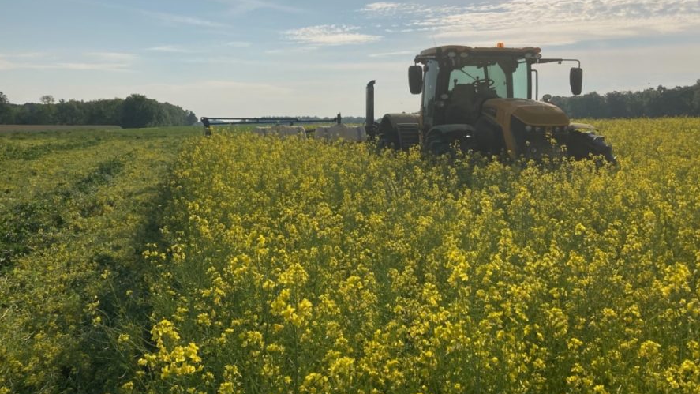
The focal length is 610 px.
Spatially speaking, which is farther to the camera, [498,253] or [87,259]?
[87,259]

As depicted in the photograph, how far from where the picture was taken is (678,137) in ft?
58.0

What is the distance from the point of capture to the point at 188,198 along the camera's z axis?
32.0 feet

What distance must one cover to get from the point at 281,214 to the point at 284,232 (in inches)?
36.7

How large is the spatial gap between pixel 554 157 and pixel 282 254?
23.4 ft

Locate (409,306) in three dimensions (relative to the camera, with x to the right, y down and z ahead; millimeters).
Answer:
(409, 748, 4120)

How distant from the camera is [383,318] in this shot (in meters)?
4.49

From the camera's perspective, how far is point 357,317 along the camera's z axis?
4.10 metres

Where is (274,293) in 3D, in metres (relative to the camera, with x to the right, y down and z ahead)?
(-0.55, 0.70, 4.39)

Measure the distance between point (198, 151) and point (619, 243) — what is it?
434 inches

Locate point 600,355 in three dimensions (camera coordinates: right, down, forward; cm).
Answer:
(146, 93, 351)

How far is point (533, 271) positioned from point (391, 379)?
187 centimetres

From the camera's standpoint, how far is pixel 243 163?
12219 millimetres

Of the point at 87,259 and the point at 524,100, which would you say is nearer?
the point at 87,259

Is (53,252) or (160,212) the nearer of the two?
(53,252)

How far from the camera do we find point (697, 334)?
11.7 feet

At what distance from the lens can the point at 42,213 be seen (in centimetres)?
1023

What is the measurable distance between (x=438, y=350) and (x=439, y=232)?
325cm

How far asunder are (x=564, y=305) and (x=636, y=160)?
11.1 meters

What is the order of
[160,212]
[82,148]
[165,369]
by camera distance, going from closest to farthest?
1. [165,369]
2. [160,212]
3. [82,148]

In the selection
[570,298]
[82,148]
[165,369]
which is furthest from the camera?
[82,148]

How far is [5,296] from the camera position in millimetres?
6314

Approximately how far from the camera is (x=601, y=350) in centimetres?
357
